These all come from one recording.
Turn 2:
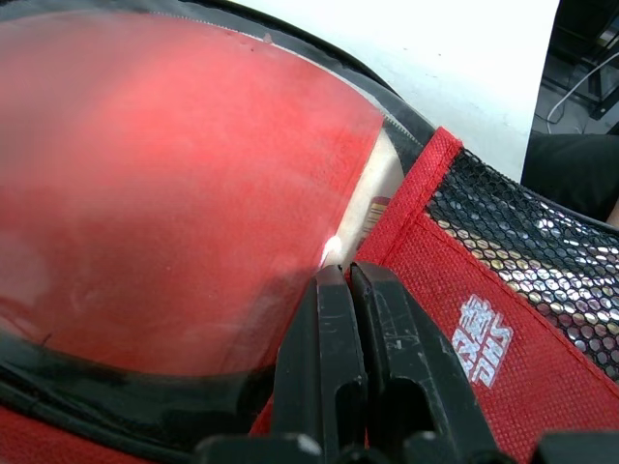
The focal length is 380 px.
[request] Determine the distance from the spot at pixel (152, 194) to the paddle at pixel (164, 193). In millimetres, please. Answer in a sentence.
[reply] The spot at pixel (152, 194) and the paddle at pixel (164, 193) are 3 millimetres apart.
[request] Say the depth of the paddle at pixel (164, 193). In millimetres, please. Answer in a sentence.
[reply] In this image, the depth of the paddle at pixel (164, 193) is roughly 103 millimetres.
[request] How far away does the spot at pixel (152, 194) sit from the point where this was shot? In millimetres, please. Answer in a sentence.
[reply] Seen from the camera, the spot at pixel (152, 194) lies at a depth of 102 millimetres.
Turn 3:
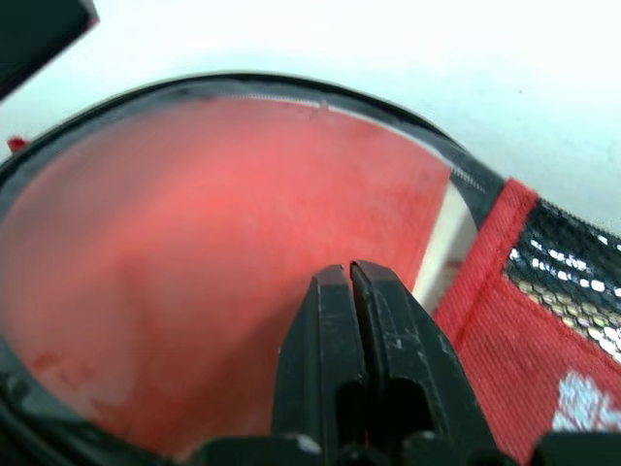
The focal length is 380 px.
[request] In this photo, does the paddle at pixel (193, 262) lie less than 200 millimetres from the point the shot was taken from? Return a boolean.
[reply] true
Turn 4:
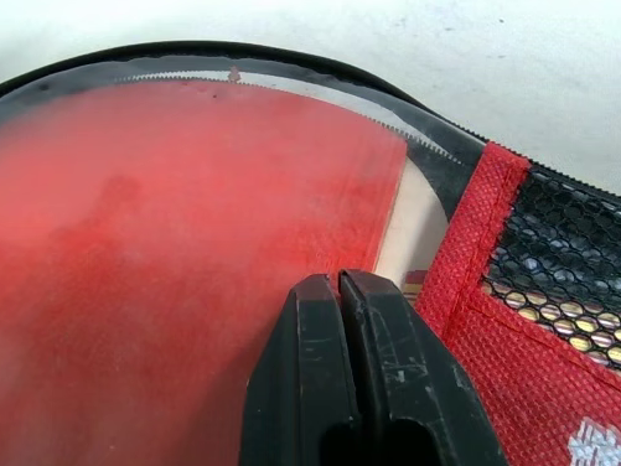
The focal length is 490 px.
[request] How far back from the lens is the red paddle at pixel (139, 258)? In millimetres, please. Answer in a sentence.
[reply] The camera sees the red paddle at pixel (139, 258) at a depth of 113 millimetres.
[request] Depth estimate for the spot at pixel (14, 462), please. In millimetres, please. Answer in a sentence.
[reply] The estimated depth of the spot at pixel (14, 462) from the camera is 88 millimetres.
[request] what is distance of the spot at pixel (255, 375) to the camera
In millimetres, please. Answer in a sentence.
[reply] The distance between the lens and the spot at pixel (255, 375) is 70 millimetres.
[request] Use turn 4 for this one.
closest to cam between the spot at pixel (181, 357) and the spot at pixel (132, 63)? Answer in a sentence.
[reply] Of the spot at pixel (181, 357) and the spot at pixel (132, 63), nearest the camera position is the spot at pixel (181, 357).
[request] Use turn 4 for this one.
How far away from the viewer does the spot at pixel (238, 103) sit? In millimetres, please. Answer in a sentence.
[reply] Measured from the camera, the spot at pixel (238, 103) is 145 millimetres away.
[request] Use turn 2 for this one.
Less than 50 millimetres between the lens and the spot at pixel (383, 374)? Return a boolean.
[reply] false
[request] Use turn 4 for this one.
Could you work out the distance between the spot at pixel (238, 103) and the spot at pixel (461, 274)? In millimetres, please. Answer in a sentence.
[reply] A string stretched from the spot at pixel (238, 103) to the spot at pixel (461, 274) would measure 81 millimetres.
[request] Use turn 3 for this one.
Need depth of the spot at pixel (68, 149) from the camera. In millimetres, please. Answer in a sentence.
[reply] From the lens, the spot at pixel (68, 149) is about 140 millimetres away.
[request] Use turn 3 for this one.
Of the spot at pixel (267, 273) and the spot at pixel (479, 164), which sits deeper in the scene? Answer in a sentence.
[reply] For the spot at pixel (267, 273) versus the spot at pixel (479, 164), the deeper object is the spot at pixel (479, 164).
